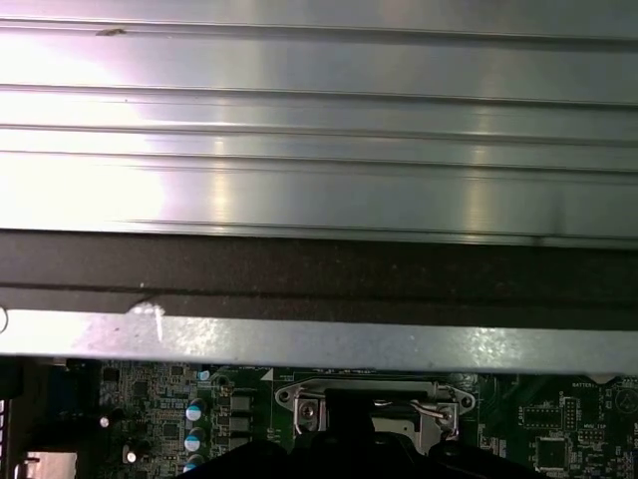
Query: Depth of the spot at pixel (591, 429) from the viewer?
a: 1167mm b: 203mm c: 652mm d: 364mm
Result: b
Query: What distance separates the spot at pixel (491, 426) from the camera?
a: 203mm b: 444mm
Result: a
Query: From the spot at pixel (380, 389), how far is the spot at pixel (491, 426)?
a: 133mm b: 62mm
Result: b
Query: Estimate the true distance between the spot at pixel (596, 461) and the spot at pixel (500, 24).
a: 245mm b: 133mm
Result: a
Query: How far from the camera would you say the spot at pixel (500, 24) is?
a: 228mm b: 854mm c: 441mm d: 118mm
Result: a
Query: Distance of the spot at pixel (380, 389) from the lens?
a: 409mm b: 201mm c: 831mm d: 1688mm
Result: b
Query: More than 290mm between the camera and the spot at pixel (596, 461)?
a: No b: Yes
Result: a
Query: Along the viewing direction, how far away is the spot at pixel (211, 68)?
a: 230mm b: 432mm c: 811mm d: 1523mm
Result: a
